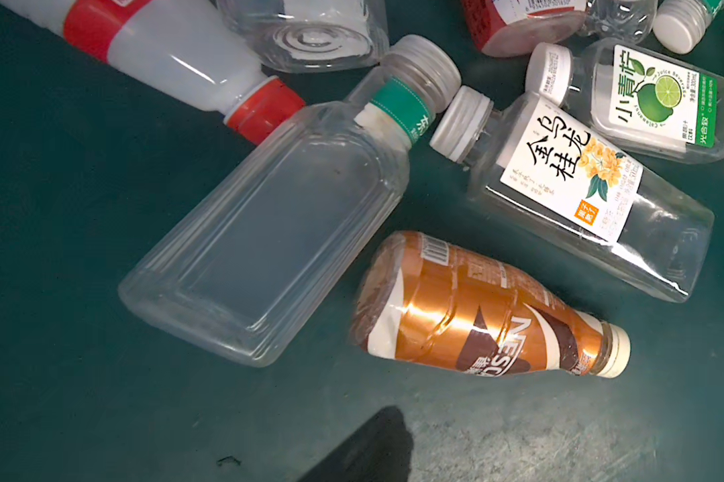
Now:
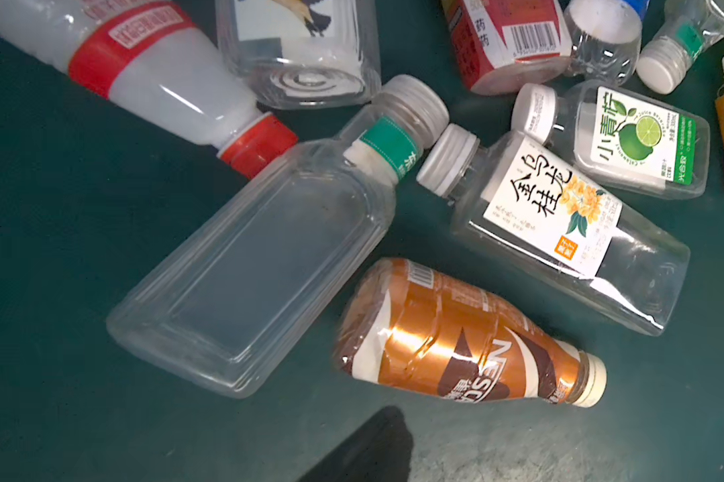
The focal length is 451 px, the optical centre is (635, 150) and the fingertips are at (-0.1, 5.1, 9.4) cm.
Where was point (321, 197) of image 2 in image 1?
[331, 162]
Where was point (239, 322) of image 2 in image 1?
[254, 290]
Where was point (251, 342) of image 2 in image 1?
[267, 311]
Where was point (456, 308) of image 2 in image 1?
[472, 285]
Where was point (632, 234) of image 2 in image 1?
[653, 200]
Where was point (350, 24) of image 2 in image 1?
out of view
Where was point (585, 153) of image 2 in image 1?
[603, 116]
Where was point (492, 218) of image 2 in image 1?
[510, 182]
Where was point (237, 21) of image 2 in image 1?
out of view
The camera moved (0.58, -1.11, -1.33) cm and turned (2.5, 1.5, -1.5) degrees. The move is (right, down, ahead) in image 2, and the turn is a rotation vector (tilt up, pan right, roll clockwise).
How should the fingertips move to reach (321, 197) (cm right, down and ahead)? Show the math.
Same point in image 1: (331, 162)
Lens distortion: small, but non-square pixels can throw off triangulation
Estimated depth ≈ 21.4 cm
Right of the camera ≈ -15.0 cm
Down from the camera ≈ 2.0 cm
Offset = (right, down, depth) - fingertips = (-15.0, 2.0, 21.4) - (-0.1, 5.1, 9.4) = (-14.9, -3.1, 12.0) cm
Would the fingertips close on that exact spot? no
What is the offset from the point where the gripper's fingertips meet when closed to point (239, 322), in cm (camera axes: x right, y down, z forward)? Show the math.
Same point in image 1: (254, 290)
Lens distortion: small, but non-square pixels can throw off triangulation
Estimated depth ≈ 19.0 cm
Right of the camera ≈ -16.8 cm
Down from the camera ≈ 6.7 cm
Offset = (right, down, depth) - fingertips = (-16.8, 6.7, 19.0) - (-0.1, 5.1, 9.4) = (-16.7, 1.6, 9.6) cm
Would the fingertips close on that exact spot? no
